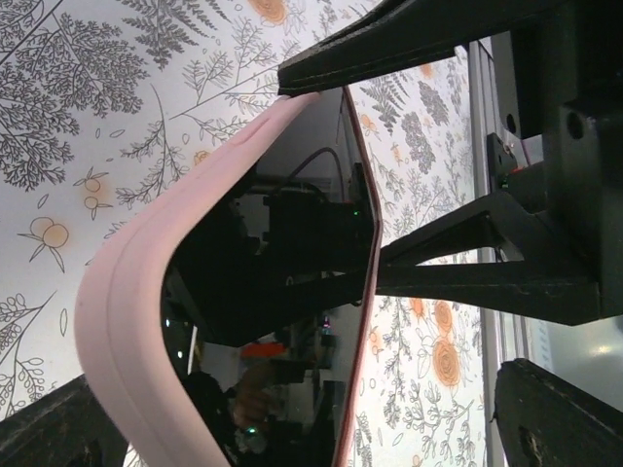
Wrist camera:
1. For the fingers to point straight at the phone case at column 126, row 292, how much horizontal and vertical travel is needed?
0.022m left, 0.044m up
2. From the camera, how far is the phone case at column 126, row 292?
Approximately 0.049m
